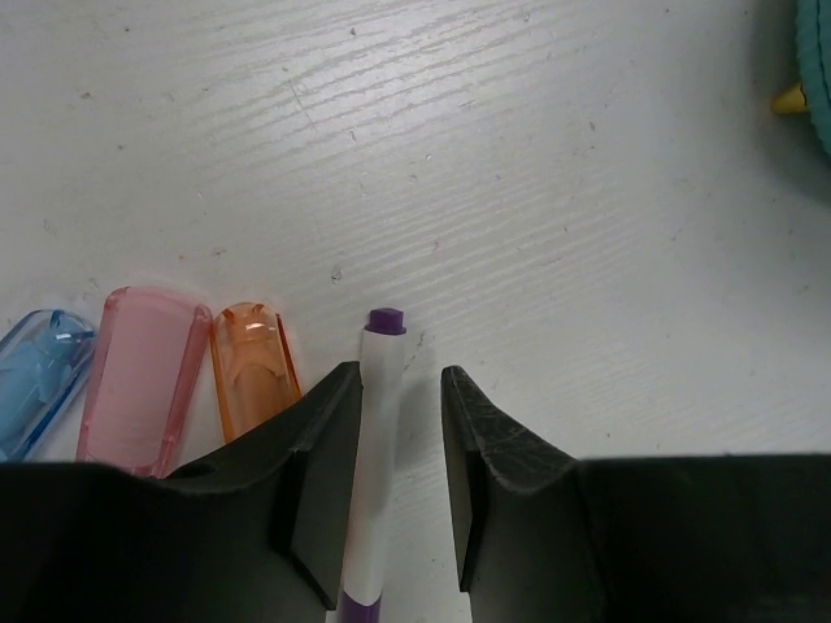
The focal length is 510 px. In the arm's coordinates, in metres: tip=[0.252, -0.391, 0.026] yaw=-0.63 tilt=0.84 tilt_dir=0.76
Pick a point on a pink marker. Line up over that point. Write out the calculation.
Pink marker: pixel (140, 377)
Spot straight below the gripper: (394, 368)
Error right in the picture ≈ -0.071 m
Error up in the picture ≈ 0.001 m
Picture right, in the arm's axes = (cos(yaw), sin(yaw)) = (cos(-0.63), sin(-0.63)) = (0.808, -0.589)
Picture up, in the arm's axes = (-sin(yaw), cos(yaw)) = (0.589, 0.808)
Move = error right * picture right + error up * picture up = -0.071 * (0.808, -0.589) + 0.001 * (0.589, 0.808) = (-0.057, 0.043) m
Goal = tip + move = (0.252, -0.391) + (-0.057, 0.043) = (0.195, -0.348) m
Length of the move = sqrt((-0.057)^2 + 0.043^2) = 0.071 m
Already lined up (within 0.02 m)? 0.071 >= 0.02, so no
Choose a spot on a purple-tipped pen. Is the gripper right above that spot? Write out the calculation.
Purple-tipped pen: pixel (377, 448)
Spot straight below the gripper: (394, 368)
Error right in the picture ≈ -0.006 m
Error up in the picture ≈ -0.026 m
Picture right, in the arm's axes = (cos(yaw), sin(yaw)) = (cos(-0.63), sin(-0.63)) = (0.808, -0.589)
Picture up, in the arm's axes = (-sin(yaw), cos(yaw)) = (0.589, 0.808)
Move = error right * picture right + error up * picture up = -0.006 * (0.808, -0.589) + (-0.026) * (0.589, 0.808) = (-0.020, -0.017) m
Goal = tip + move = (0.252, -0.391) + (-0.020, -0.017) = (0.232, -0.408) m
Length of the move = sqrt((-0.020)^2 + (-0.017)^2) = 0.026 m
Lined up (within 0.02 m)? 0.026 >= 0.02, so no
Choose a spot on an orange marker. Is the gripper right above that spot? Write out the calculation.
Orange marker: pixel (253, 370)
Spot straight below the gripper: (394, 368)
Error right in the picture ≈ -0.041 m
Error up in the picture ≈ 0.002 m
Picture right, in the arm's axes = (cos(yaw), sin(yaw)) = (cos(-0.63), sin(-0.63)) = (0.808, -0.589)
Picture up, in the arm's axes = (-sin(yaw), cos(yaw)) = (0.589, 0.808)
Move = error right * picture right + error up * picture up = -0.041 * (0.808, -0.589) + 0.002 * (0.589, 0.808) = (-0.032, 0.026) m
Goal = tip + move = (0.252, -0.391) + (-0.032, 0.026) = (0.220, -0.365) m
Length of the move = sqrt((-0.032)^2 + 0.026^2) = 0.041 m
Lined up (within 0.02 m)? 0.041 >= 0.02, so no
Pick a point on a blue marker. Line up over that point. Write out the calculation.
Blue marker: pixel (33, 377)
Spot straight below the gripper: (394, 368)
Error right in the picture ≈ -0.098 m
Error up in the picture ≈ 0.003 m
Picture right, in the arm's axes = (cos(yaw), sin(yaw)) = (cos(-0.63), sin(-0.63)) = (0.808, -0.589)
Picture up, in the arm's axes = (-sin(yaw), cos(yaw)) = (0.589, 0.808)
Move = error right * picture right + error up * picture up = -0.098 * (0.808, -0.589) + 0.003 * (0.589, 0.808) = (-0.077, 0.060) m
Goal = tip + move = (0.252, -0.391) + (-0.077, 0.060) = (0.175, -0.331) m
Length of the move = sqrt((-0.077)^2 + 0.060^2) = 0.098 m
Already lined up (within 0.02 m)? 0.098 >= 0.02, so no
